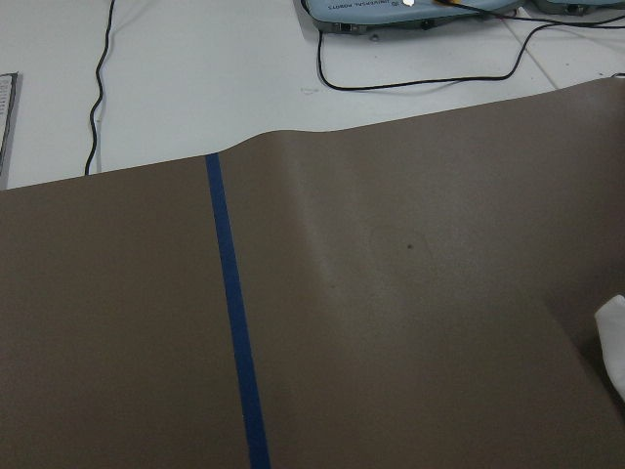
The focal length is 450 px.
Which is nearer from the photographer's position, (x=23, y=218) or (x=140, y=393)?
(x=140, y=393)

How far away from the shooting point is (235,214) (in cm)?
32.2

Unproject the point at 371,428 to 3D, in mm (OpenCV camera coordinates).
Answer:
(32, 103, 245)

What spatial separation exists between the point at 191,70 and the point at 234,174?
296 millimetres

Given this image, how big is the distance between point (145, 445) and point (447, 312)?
0.189 meters

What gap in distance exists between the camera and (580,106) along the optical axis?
37.7 centimetres

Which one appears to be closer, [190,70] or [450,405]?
[450,405]

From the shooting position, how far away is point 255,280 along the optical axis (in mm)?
293

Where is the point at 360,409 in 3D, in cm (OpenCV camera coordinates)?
(2.6, 9.5, 25.0)

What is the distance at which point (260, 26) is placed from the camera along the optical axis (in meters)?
0.618

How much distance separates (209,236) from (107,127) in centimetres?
29.0

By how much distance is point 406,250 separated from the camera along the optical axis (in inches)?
12.00

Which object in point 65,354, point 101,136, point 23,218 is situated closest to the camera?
point 65,354

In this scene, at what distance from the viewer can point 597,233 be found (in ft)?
1.020

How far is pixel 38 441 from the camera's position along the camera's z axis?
0.797 ft

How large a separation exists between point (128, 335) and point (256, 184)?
5.35 inches

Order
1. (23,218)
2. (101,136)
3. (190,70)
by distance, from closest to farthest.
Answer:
(23,218), (101,136), (190,70)

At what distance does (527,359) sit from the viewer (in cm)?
26.5

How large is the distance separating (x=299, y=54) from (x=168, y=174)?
1.053 ft

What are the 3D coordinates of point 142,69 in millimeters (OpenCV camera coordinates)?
(-216, -211, 573)

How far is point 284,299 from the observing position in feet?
0.940

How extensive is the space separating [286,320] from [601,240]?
8.62 inches

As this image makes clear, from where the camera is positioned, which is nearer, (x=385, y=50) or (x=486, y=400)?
(x=486, y=400)
